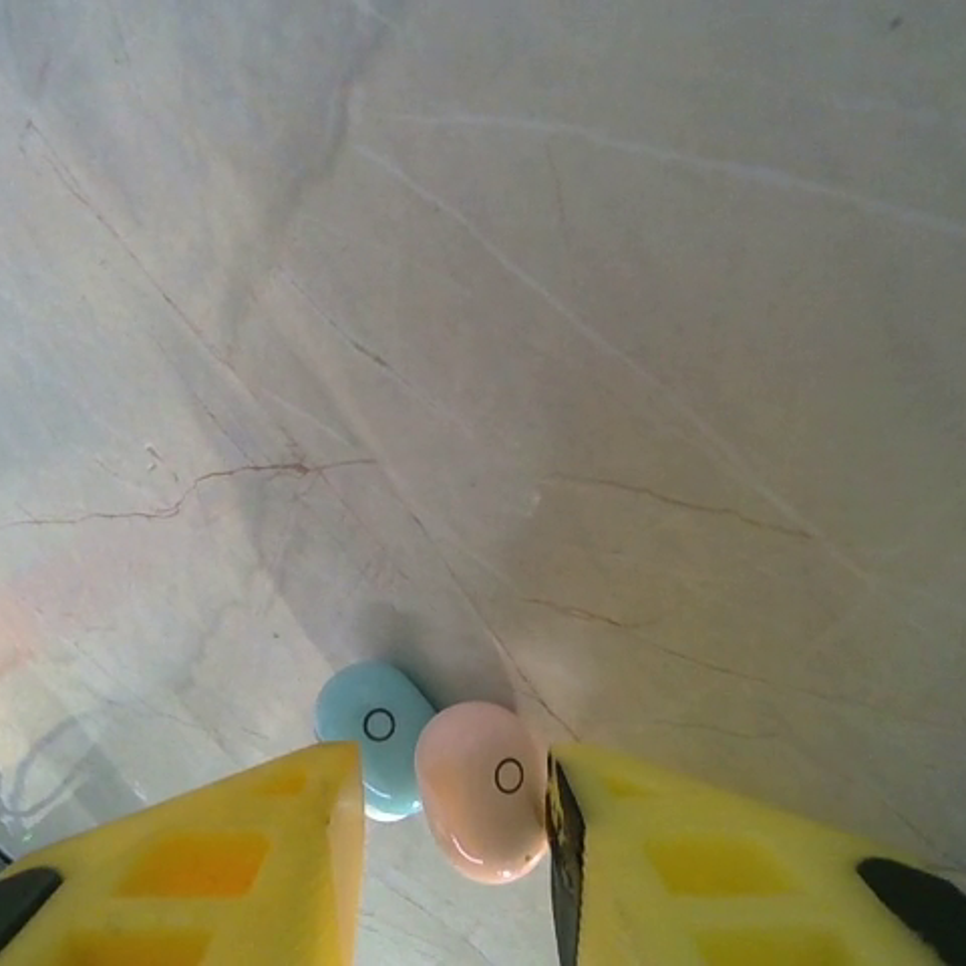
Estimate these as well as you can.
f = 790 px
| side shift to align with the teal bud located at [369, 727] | 11 millimeters left |
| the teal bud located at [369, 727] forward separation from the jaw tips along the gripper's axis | 12 millimeters |
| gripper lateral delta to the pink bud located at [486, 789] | 4 millimeters right |
